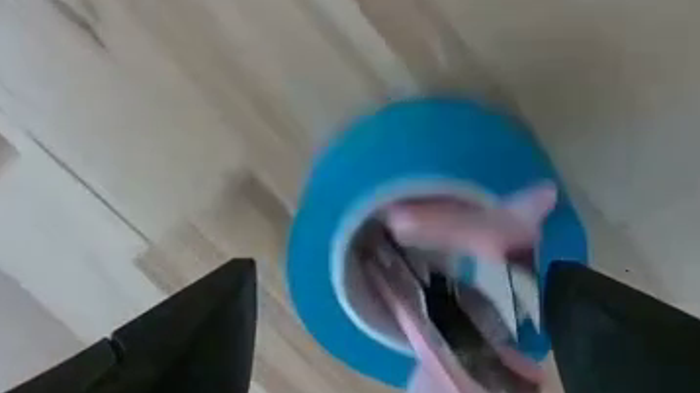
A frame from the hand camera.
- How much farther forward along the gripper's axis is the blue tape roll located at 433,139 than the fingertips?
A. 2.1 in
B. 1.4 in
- B. 1.4 in
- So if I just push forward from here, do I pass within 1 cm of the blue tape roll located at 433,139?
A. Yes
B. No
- B. No
